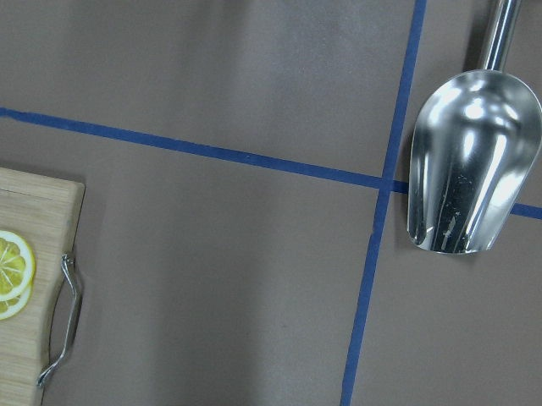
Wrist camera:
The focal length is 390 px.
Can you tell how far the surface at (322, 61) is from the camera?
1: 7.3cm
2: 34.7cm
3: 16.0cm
2

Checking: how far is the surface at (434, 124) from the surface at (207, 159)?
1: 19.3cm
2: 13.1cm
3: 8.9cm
1

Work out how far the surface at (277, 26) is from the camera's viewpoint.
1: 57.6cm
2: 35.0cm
2

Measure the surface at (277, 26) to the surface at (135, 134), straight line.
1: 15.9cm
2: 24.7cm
1

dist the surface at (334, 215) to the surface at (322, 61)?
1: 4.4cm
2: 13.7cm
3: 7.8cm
2

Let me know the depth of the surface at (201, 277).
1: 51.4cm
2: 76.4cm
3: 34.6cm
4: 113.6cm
3

